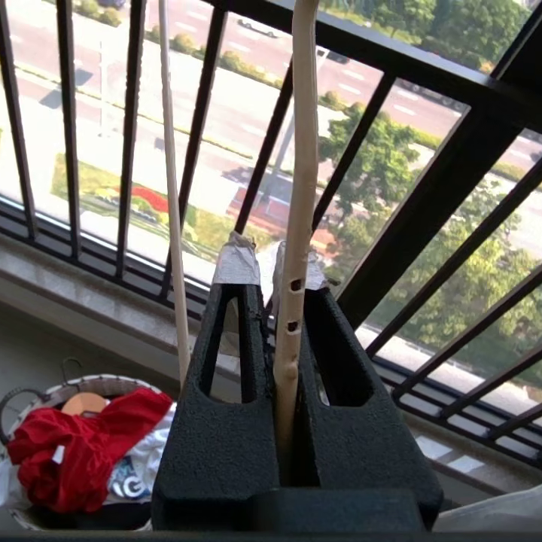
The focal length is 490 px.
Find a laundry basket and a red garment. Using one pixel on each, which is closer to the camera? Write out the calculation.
Laundry basket: pixel (106, 385), depth ≈ 109.6 cm
Red garment: pixel (66, 486), depth ≈ 90.1 cm
Comparison: 90.1 < 109.6
Answer: red garment
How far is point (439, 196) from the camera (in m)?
0.780
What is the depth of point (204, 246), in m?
1.125
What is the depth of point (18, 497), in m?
0.931
